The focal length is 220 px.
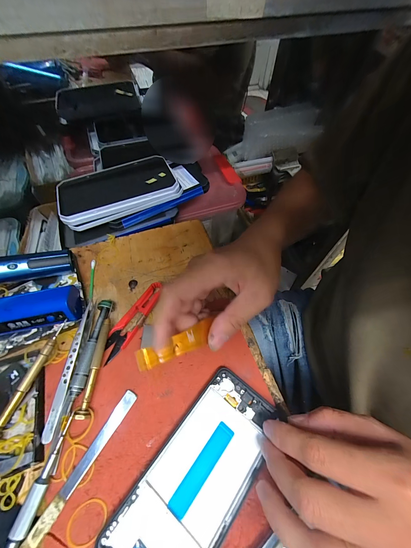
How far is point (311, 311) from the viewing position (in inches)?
14.95

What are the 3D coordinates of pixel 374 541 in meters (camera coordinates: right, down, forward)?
(0.092, 0.146, 0.122)

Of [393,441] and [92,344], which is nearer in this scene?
[393,441]

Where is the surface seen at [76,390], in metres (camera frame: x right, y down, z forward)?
(-0.119, 0.107, 0.206)

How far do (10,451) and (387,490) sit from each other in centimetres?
27.9

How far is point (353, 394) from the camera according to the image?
268 mm

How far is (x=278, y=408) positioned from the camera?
0.214 meters

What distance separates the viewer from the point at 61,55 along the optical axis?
0.164m

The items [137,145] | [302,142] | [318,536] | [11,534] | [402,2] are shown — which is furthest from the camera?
[302,142]

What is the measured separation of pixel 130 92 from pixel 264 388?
0.609m

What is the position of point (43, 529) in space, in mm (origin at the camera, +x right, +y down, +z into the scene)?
(-121, 190, 166)

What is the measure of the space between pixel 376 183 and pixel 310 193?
0.243ft

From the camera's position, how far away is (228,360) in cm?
23.4

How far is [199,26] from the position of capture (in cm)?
17.1

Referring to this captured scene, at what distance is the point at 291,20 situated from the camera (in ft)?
0.602

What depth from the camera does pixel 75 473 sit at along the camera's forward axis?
185 millimetres

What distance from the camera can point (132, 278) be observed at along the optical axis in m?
0.288

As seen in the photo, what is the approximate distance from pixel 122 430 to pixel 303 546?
0.151 metres

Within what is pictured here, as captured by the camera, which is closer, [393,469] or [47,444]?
[393,469]

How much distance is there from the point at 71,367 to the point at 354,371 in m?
0.312

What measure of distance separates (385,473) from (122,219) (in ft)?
1.177

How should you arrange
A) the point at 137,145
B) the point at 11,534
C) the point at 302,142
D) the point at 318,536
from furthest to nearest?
the point at 302,142 > the point at 137,145 > the point at 11,534 > the point at 318,536

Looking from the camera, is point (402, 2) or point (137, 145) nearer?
point (402, 2)
